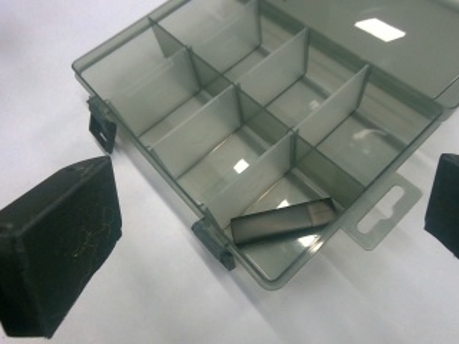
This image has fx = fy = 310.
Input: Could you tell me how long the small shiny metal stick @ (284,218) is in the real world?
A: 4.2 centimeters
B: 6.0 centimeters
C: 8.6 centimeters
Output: B
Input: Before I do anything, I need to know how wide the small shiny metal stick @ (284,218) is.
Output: 1.7 centimeters.
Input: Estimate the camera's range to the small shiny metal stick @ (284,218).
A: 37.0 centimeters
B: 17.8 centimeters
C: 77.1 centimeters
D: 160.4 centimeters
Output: B
